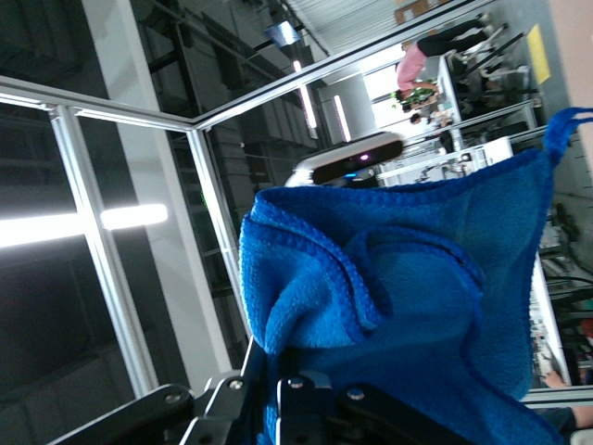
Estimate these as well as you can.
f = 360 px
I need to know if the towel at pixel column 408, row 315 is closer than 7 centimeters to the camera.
No
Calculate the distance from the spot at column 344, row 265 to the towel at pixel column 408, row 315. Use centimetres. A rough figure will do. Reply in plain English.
The estimated distance from the towel at pixel column 408, row 315 to the spot at column 344, row 265 is 4 centimeters.
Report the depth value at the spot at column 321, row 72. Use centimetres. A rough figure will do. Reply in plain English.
The distance from the camera to the spot at column 321, row 72 is 110 centimeters.
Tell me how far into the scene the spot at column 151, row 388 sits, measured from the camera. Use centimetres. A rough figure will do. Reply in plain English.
The distance between the camera and the spot at column 151, row 388 comes out to 86 centimeters.
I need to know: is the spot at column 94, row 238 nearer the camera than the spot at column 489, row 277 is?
No
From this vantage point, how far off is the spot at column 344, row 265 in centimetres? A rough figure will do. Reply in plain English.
The photo places the spot at column 344, row 265 at a depth of 13 centimeters.
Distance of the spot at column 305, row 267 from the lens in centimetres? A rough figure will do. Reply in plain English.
The spot at column 305, row 267 has a depth from the camera of 13 centimeters.
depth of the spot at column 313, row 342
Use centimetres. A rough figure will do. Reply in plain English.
Relative to the camera, the spot at column 313, row 342 sits at a depth of 14 centimeters.
